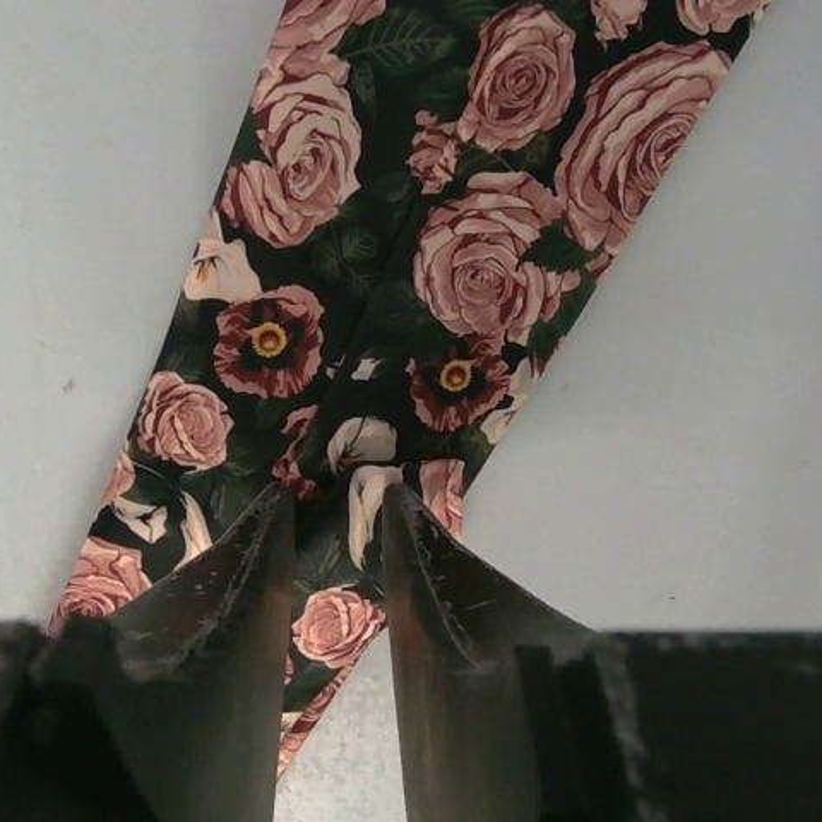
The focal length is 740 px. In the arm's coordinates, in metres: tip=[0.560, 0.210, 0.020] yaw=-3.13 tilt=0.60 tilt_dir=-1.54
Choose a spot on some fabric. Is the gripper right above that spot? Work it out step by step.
Fabric: pixel (466, 129)
Spot straight below the gripper: (335, 494)
Gap right in the picture ≈ 0.025 m
Gap up in the picture ≈ 0.070 m
Picture right, in the arm's axes = (cos(yaw), sin(yaw)) = (cos(-3.13), sin(-3.13)) = (-1.000, -0.012)
Picture up, in the arm's axes = (-sin(yaw), cos(yaw)) = (0.012, -1.000)
Move = gap right * picture right + gap up * picture up = 0.025 * (-1.000, -0.012) + 0.070 * (0.012, -1.000) = (-0.024, -0.070) m
Goal = tip + move = (0.560, 0.210) + (-0.024, -0.070) = (0.536, 0.140) m
Distance to move = sqrt((-0.024)^2 + (-0.070)^2) = 0.074 m
Lined up (within 0.02 m)? 0.074 >= 0.02, so no
